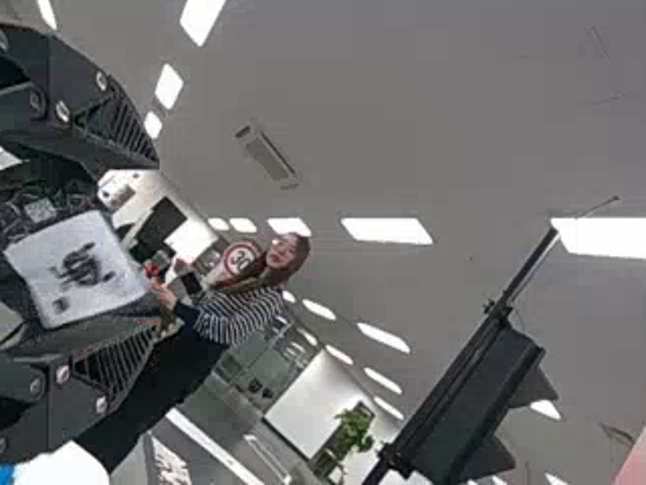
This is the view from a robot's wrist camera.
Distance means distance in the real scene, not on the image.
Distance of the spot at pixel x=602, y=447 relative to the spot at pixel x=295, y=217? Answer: 389.1cm
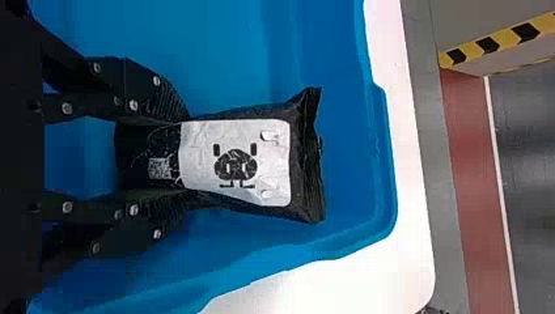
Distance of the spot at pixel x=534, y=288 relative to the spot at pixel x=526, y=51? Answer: 206.3cm
